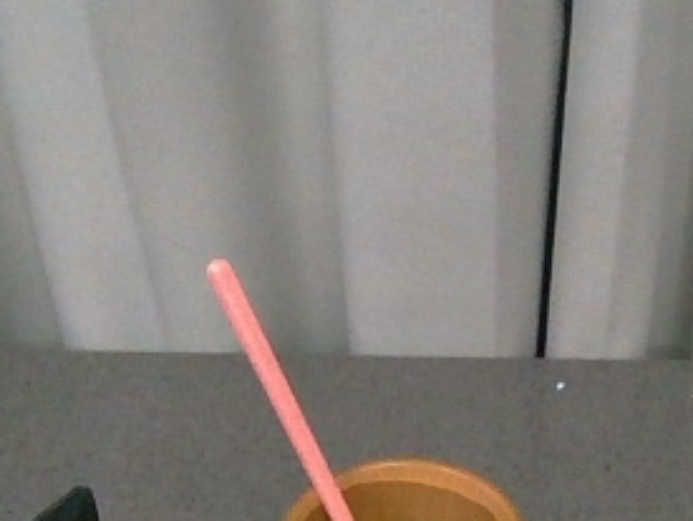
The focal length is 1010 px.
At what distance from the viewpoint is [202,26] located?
22.19 inches

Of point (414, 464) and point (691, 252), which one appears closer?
point (414, 464)

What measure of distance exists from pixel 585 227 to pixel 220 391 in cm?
24.1

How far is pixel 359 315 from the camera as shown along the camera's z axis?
2.116 ft

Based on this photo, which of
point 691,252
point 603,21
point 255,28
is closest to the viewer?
point 603,21

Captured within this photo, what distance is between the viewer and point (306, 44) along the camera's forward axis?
0.589 m

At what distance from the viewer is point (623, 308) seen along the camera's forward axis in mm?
614

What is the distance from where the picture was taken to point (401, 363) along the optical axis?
63.2 cm

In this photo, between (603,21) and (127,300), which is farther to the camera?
(127,300)

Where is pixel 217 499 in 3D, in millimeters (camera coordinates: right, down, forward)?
(-67, 126, 528)

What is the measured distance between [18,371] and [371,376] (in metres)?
0.224

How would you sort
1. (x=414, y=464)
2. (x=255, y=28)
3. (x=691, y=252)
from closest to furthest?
(x=414, y=464) → (x=255, y=28) → (x=691, y=252)

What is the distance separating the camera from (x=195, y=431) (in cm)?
58.0

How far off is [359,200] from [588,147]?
5.41 inches

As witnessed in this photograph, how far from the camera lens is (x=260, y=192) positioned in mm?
629

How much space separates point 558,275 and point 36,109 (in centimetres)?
32.4

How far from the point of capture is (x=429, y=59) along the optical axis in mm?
544

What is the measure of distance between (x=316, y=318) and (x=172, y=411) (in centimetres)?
13.0

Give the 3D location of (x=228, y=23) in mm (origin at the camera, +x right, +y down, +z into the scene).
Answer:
(-65, -132, 571)

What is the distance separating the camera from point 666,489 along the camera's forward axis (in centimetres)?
51.4

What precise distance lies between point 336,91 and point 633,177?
0.577ft

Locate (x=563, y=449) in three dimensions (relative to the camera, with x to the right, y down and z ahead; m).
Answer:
(0.121, 0.105, 0.549)

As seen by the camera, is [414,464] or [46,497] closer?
[414,464]
